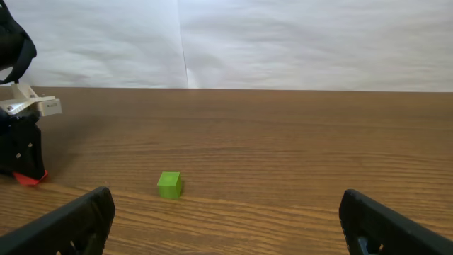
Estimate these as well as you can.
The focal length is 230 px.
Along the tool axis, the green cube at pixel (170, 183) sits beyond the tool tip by 17.3 cm.
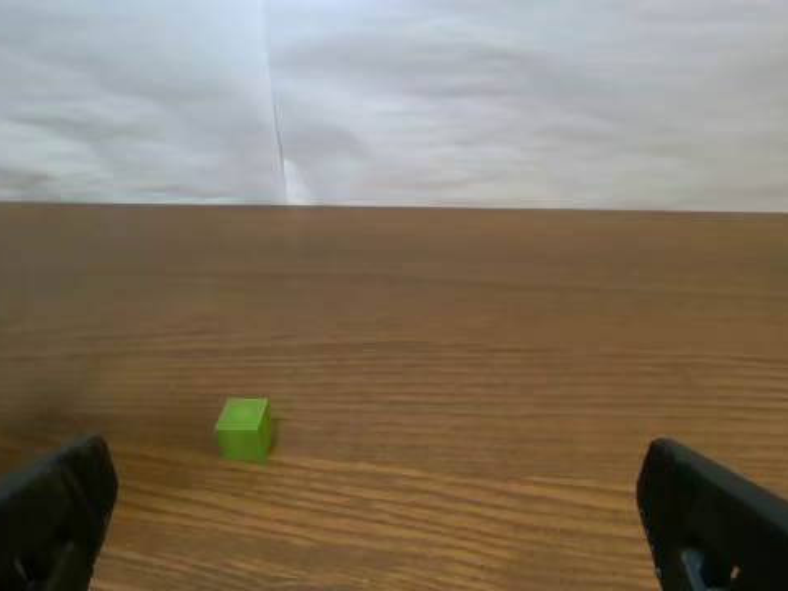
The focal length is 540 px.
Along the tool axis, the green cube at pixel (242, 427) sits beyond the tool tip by 17.2 cm.
